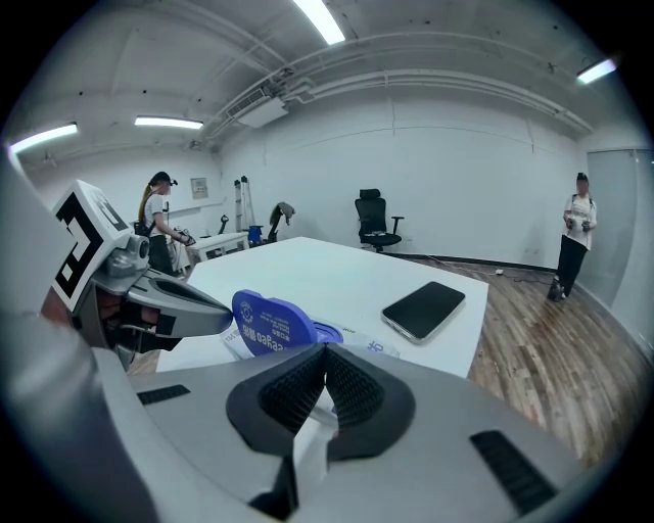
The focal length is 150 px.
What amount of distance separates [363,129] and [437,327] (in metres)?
2.854

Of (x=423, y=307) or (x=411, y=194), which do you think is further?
(x=411, y=194)

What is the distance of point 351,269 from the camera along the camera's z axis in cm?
40.9

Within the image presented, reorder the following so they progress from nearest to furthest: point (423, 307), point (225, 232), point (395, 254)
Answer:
point (423, 307), point (395, 254), point (225, 232)

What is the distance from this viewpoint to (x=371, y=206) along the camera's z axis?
7.284ft

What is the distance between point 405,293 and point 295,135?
3.253 m

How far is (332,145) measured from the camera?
2.175 metres

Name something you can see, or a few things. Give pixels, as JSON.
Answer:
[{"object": "lid", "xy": [271, 326]}]

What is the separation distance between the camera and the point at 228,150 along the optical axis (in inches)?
114.31

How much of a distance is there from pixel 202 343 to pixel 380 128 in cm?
293.8

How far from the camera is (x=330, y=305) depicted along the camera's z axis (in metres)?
0.267

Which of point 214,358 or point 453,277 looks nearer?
point 214,358

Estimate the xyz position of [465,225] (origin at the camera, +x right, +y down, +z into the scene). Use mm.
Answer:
(2132, -630, 1870)

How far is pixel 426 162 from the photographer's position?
1785 mm

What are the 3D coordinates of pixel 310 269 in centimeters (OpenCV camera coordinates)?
(-4.9, 1.0, 43.3)

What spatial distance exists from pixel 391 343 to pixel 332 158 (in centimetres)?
281.4

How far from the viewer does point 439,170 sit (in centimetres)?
174.5

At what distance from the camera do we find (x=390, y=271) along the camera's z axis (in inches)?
14.80
